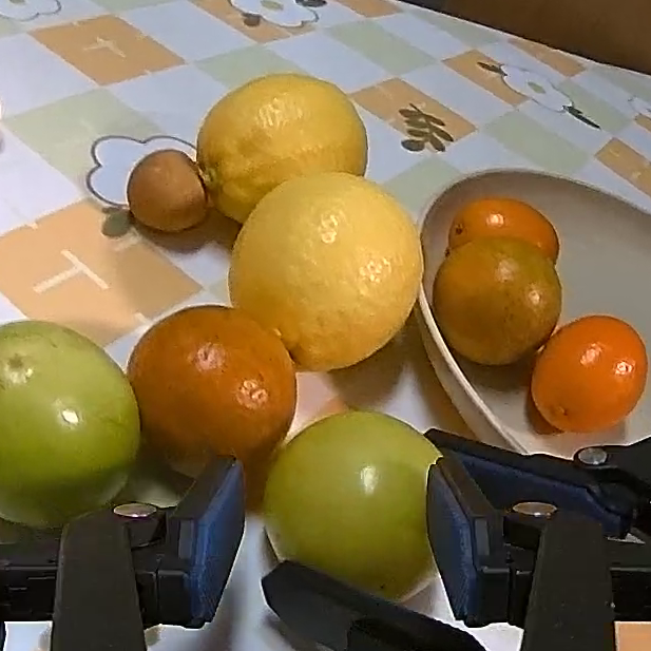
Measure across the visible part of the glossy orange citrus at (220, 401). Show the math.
Physical size ≈ 3.9 cm
Edge pixels: (192, 307), (238, 460)
Size in the image = √((238 - 192)² + (460 - 307)²) = 160 px
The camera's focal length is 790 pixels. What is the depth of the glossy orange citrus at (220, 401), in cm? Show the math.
Depth = focal length × physical size / size in the image = 790 × 3.9 / 160 = 19.3 cm
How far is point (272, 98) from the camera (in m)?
0.258
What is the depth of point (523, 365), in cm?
27.5
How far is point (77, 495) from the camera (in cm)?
15.9
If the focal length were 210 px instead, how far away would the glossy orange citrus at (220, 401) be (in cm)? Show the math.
Depth = focal length × physical size / size in the image = 210 × 3.9 / 160 = 5.1 cm
